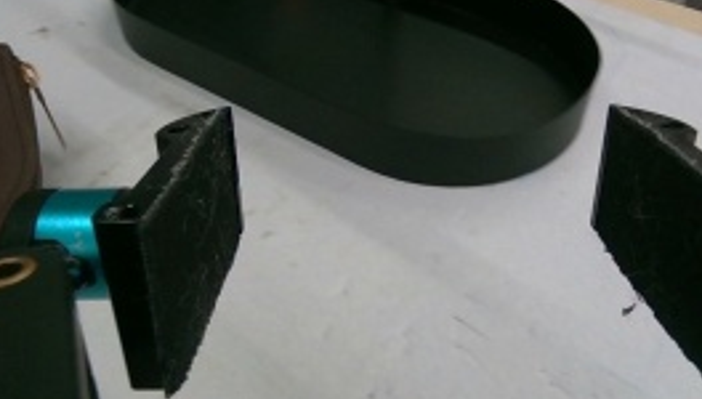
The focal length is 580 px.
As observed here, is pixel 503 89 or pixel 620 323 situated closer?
pixel 620 323

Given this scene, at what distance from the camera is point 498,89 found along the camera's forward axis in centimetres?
30.7

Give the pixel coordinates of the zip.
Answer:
(38, 105)

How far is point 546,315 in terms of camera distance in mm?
212

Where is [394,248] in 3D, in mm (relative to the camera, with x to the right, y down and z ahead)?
(18, 20, 234)

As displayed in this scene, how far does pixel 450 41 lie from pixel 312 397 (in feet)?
0.749

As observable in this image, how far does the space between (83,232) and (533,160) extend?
21.0cm

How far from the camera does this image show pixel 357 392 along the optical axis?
0.194 metres

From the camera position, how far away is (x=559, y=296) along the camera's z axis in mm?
217

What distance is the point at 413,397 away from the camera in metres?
0.192

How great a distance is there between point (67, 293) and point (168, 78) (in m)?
0.269

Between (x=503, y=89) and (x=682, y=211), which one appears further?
(x=503, y=89)

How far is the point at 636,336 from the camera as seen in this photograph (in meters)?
0.205

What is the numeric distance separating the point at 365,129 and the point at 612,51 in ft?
0.589

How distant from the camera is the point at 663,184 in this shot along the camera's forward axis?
0.294ft

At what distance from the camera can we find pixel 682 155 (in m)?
0.085

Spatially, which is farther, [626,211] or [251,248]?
[251,248]

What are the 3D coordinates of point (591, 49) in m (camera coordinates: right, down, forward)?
(0.124, -0.077, 0.289)
